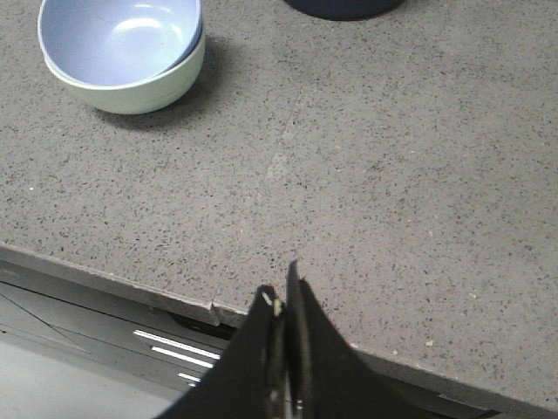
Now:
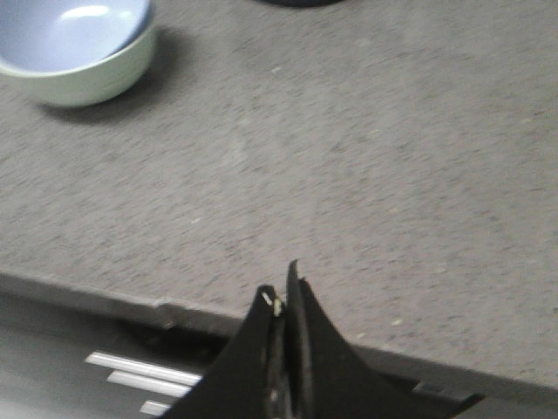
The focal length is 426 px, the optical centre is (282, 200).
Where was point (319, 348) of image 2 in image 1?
on the gripper
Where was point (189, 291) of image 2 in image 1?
[235, 299]
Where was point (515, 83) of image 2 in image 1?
[556, 109]
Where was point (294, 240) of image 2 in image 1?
[334, 256]
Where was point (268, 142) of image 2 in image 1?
[310, 157]
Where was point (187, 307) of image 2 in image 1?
[236, 312]
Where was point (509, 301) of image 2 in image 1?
[539, 329]
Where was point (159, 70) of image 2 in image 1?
[207, 79]
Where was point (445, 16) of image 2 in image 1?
[489, 34]
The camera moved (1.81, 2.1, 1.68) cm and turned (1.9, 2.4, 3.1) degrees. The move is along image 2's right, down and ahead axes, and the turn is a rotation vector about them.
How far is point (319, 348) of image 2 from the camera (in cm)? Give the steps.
In image 1: it moves with the camera, so can't triangulate
Depth ~ 8.1 cm
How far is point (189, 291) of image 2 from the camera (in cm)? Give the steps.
In image 1: (235, 299)
Lens distortion: small
Without the rotation = (235, 299) rotated by (-1.9, -2.4, -3.1) degrees = (222, 317)
Disparity in x = 222 - 189 = 33 px
Pixels from centre = 222 - 282 = -60 px
Depth = (focal length * move right - pixels from centre * move ahead) / disparity = (426 * 1.81 - (-60) * 1.68) / 33 = (771.06 - (-100.8)) / 33 = 871.86 / 33 = 26.4 cm
